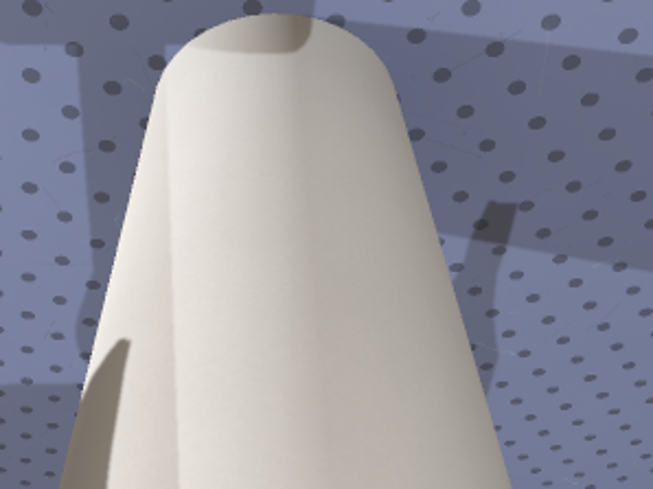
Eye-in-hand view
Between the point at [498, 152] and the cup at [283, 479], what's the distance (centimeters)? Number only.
11.2
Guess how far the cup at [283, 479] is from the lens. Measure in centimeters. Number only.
9.6
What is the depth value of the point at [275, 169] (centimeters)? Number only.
13.3
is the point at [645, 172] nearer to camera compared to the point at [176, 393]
No.
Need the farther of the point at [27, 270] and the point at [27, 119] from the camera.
point at [27, 270]
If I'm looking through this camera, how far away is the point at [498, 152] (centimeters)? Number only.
19.2
